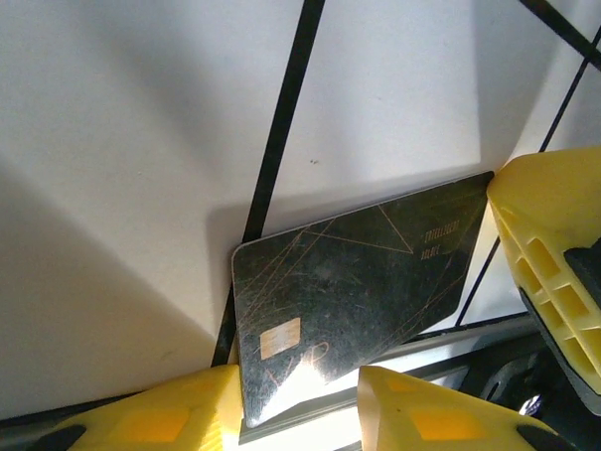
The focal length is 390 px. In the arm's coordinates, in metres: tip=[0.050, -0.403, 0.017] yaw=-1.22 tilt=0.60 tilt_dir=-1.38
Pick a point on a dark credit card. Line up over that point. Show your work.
Dark credit card: at (360, 289)
Where the gripper would land: (282, 364)
Gap right in the image ≈ 0.025 m
Gap up in the image ≈ 0.013 m
Image right, in the arm's axes = (cos(yaw), sin(yaw)) = (cos(-1.22), sin(-1.22)) = (0.344, -0.939)
Image up, in the arm's axes = (-sin(yaw), cos(yaw)) = (0.939, 0.344)
Move = gap right × image right + gap up × image up = 0.025 × (0.344, -0.939) + 0.013 × (0.939, 0.344) = (0.021, -0.019) m
New position = tip + move = (0.050, -0.403) + (0.021, -0.019) = (0.071, -0.422) m
Length of the move = √(0.021² + (-0.019)²) = 0.028 m
Lined up before the move (within 0.02 m)? 0.028 ≥ 0.02, so no
